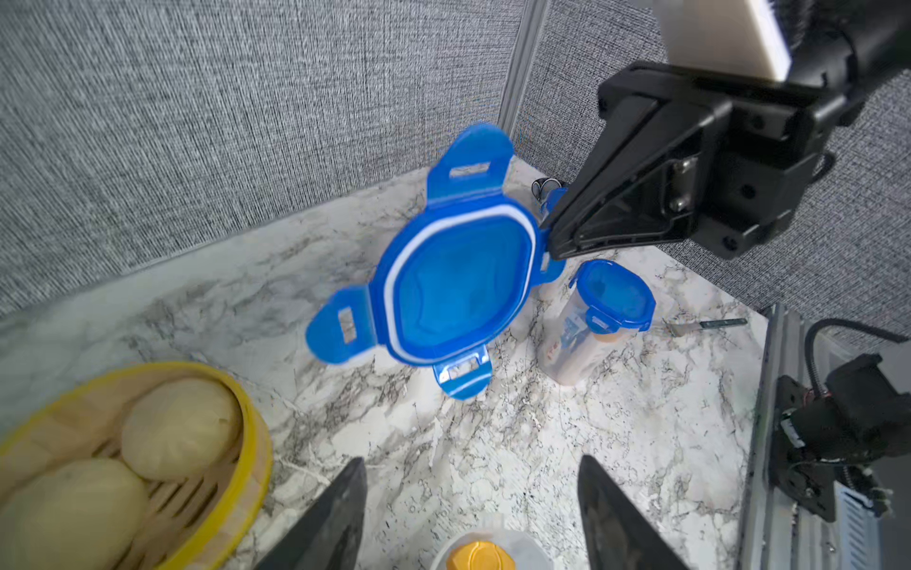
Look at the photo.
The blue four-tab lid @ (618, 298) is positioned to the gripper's right.
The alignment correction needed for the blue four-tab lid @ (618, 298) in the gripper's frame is 157 millimetres to the right and 67 millimetres down.
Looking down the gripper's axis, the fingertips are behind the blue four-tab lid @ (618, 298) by 227 millimetres.
